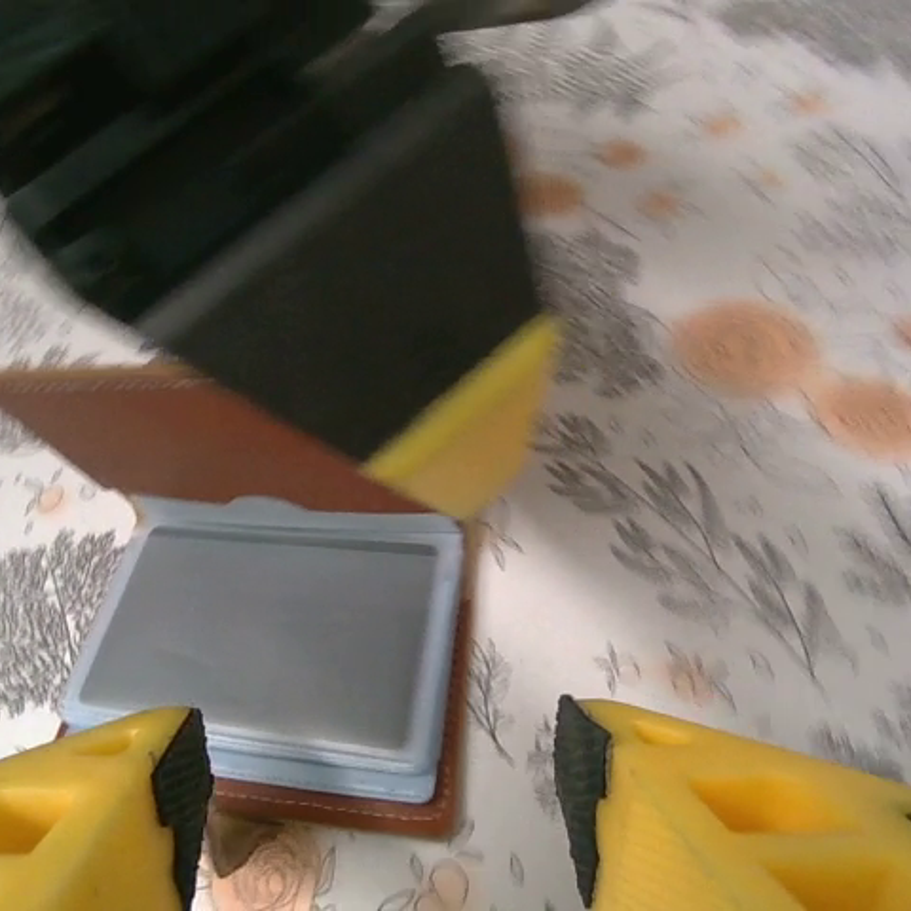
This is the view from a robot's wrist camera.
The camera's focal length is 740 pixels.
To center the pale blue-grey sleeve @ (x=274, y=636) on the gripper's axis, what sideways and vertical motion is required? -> left 2.6 cm / down 5.1 cm
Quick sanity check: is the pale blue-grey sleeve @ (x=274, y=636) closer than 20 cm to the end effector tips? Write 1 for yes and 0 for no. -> 1
